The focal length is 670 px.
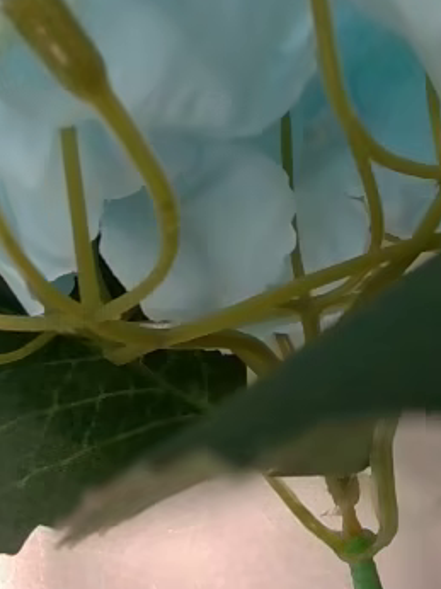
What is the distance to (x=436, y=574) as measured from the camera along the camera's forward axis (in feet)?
0.461

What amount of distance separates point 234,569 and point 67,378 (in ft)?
0.221

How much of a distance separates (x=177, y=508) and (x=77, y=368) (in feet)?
0.183

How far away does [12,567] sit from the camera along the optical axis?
140 millimetres

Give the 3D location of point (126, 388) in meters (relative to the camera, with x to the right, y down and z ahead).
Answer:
(-0.012, 0.012, 0.095)

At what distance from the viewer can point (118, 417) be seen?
0.309 feet

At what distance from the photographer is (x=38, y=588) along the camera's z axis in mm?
141

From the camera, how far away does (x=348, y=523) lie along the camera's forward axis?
102 millimetres

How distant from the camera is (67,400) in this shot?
3.69 inches

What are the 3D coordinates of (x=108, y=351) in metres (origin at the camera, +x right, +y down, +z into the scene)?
(-0.015, 0.007, 0.092)

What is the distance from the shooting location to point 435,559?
0.460 ft

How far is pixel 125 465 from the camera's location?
9.3cm

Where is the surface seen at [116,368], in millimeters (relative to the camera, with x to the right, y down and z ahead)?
(-14, 10, 95)

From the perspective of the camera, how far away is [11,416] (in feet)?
0.309

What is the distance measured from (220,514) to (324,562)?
0.076ft
